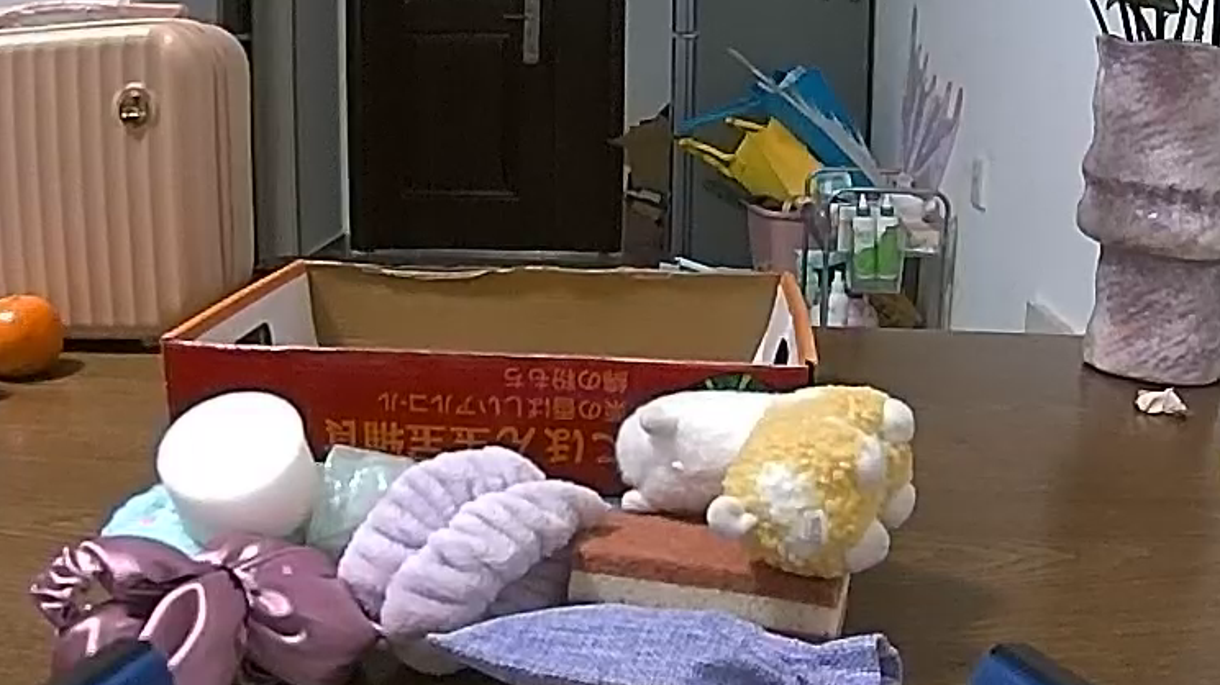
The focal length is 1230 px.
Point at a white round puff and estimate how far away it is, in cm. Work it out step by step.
Location: (238, 471)
Edge pixels: (156, 472), (317, 463)
Size in the image = √((317 − 156)² + (472 − 463)²) = 161 px
Actual size ≈ 6.2 cm
Distance = focal length × actual size ÷ size in the image = 1230 × 6.2 ÷ 161 = 47.4 cm
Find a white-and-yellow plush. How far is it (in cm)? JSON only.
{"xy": [771, 462], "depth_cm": 41.2}
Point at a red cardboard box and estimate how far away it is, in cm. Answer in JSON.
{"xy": [476, 372], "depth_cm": 58.6}
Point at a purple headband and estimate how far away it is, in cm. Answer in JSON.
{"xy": [459, 544], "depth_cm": 41.2}
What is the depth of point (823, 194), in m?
2.58
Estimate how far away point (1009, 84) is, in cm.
193.8
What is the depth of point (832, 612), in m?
0.42
